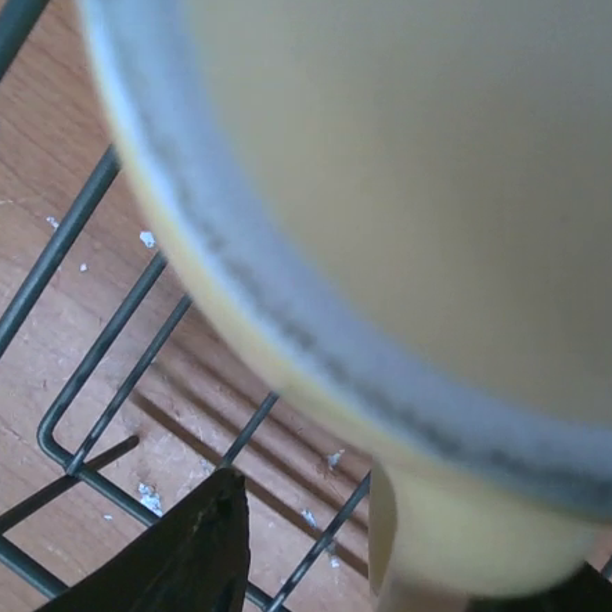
The gap between the jaw tips and the handle at <461, 573> is about 3.1 cm.
